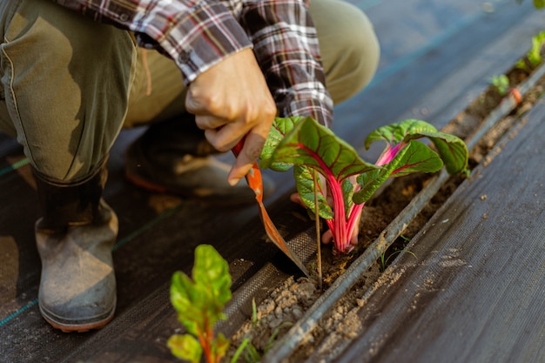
Q1. Would you say the rubber boot at pixel (77,252) sits under 170 cm away from the camera? (Y/N)
A1. Y

Q2. Depth of the garden hand tool from the viewer? Reply in plain English.
A2. Measured from the camera, the garden hand tool is 98.5 cm away.

Q3. Does the green chard leaf at pixel (318,151) or the spot at pixel (279,24) sit farther from the camera? Reply in plain English.
A3. Depth comparison of the green chard leaf at pixel (318,151) and the spot at pixel (279,24): the farther is the spot at pixel (279,24).

Q4. Depth-wise, which is further back, the spot at pixel (44,183) or the young plant sprout at pixel (352,167)? Reply in plain English.
A4. Between the spot at pixel (44,183) and the young plant sprout at pixel (352,167), the one lying at greater depth is the spot at pixel (44,183).

Q5. what is distance of the spot at pixel (307,147) to the camera
Reply in plain English.
A5. The camera sees the spot at pixel (307,147) at a depth of 88.4 cm.

Q6. Find the distance between the garden hand tool at pixel (264,214) and the rubber boot at pixel (77,252). Reply in plain English.
A6. The actual distance between the garden hand tool at pixel (264,214) and the rubber boot at pixel (77,252) is close to 30.0 cm.

Q7. What's the length of the vector from the green chard leaf at pixel (318,151) to the young plant sprout at pixel (352,167)? Reply in plain English.
A7. The green chard leaf at pixel (318,151) and the young plant sprout at pixel (352,167) sit about 5.1 cm from each other.

Q8. In the actual world, the spot at pixel (44,183) is how far from the spot at pixel (296,285)? Reply in plain English.
A8. Measured in 3D, the distance from the spot at pixel (44,183) to the spot at pixel (296,285) is 35.6 cm.

